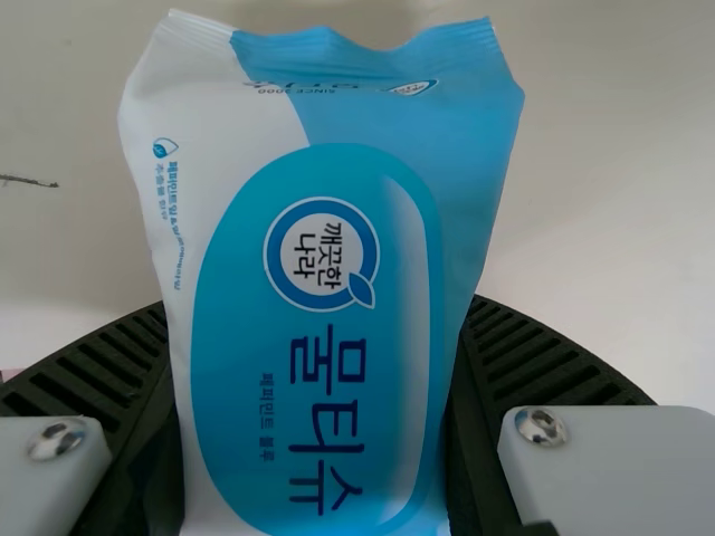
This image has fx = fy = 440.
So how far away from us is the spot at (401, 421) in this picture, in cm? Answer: 8.2 cm
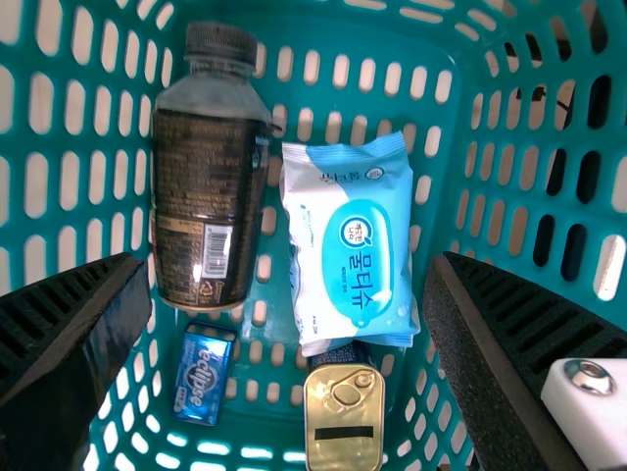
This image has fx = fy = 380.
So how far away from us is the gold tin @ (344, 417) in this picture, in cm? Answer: 27.2 cm
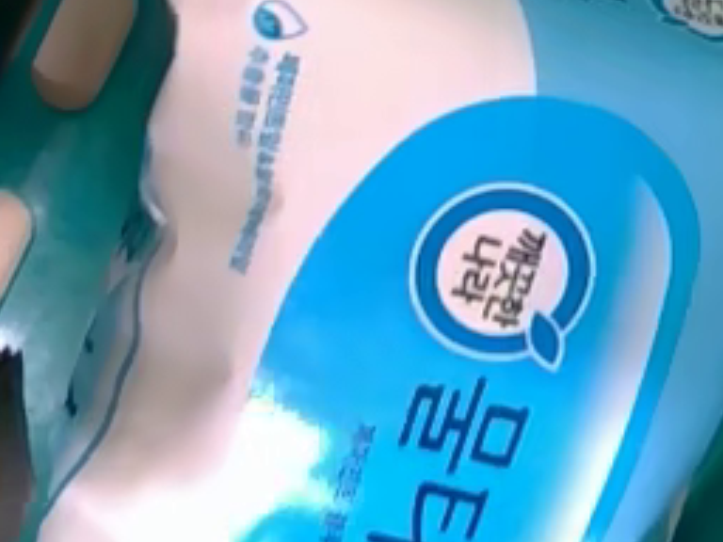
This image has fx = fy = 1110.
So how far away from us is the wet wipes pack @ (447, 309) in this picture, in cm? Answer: 12.0 cm
